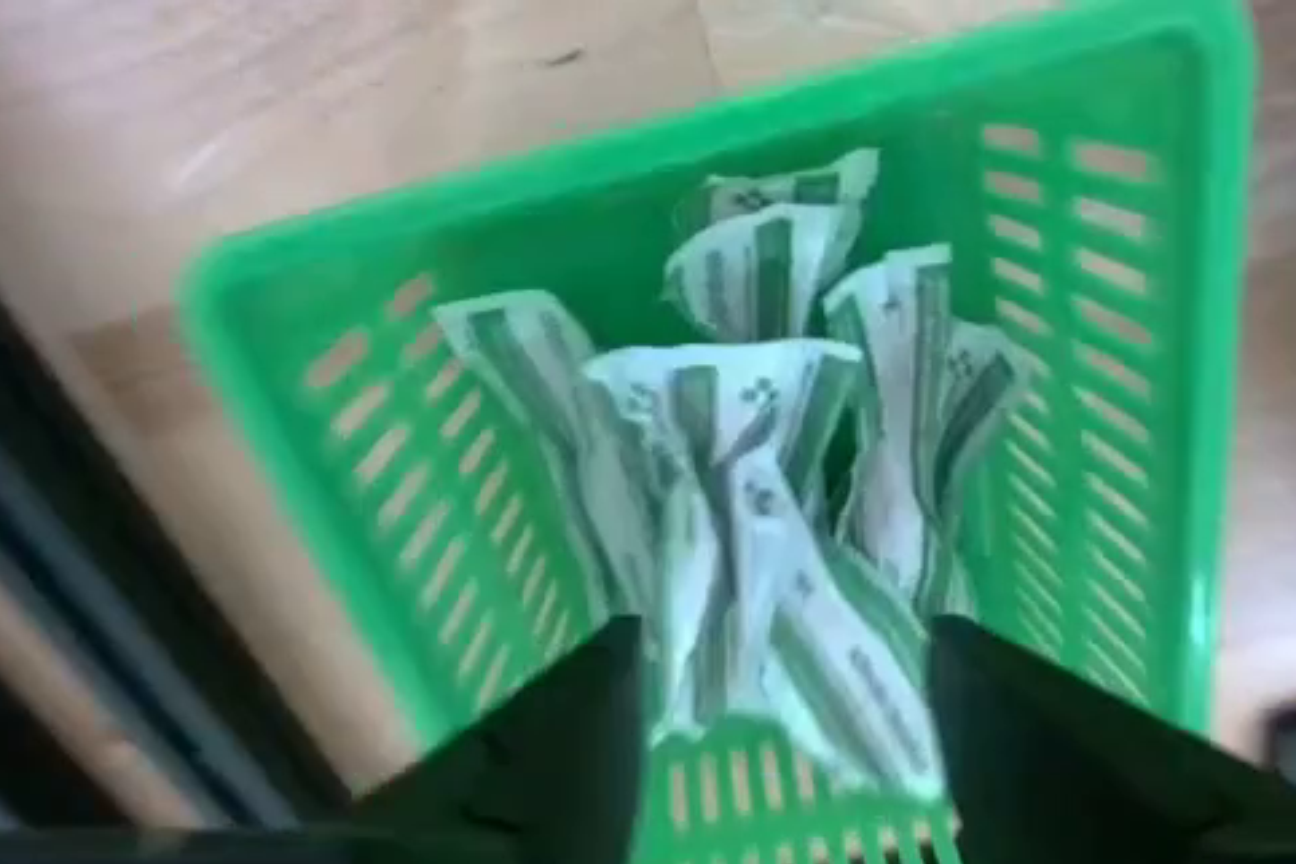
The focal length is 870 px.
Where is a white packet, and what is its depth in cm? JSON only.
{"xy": [752, 269], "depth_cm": 12.5}
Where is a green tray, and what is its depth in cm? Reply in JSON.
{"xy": [1055, 124], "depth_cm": 11.0}
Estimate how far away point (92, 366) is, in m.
0.148
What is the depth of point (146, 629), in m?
0.155
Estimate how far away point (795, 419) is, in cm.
12.4
